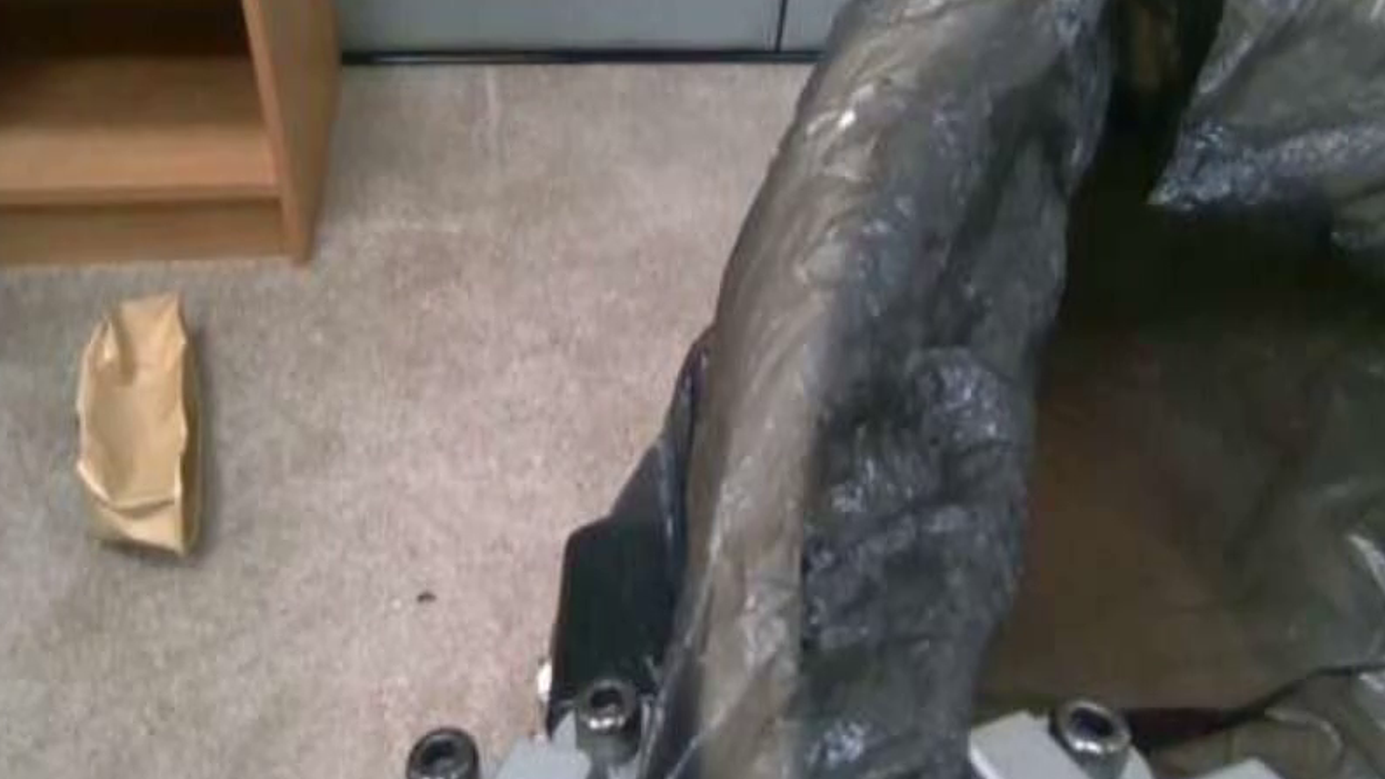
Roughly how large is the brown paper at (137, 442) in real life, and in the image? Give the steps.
Real size: about 19.4 cm
Opposite edges: (137, 299), (137, 544)
Apparent size = 544 - 299 = 245 px
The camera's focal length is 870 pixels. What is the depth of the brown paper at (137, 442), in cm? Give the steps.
Depth = focal length * real size / apparent size = 870 * 19.4 / 245 = 68.9 cm
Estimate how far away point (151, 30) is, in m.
0.985
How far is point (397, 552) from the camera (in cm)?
69.9
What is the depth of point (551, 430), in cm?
78.7
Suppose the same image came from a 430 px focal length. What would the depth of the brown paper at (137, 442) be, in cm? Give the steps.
Depth = focal length * real size / apparent size = 430 * 19.4 / 245 = 34.0 cm
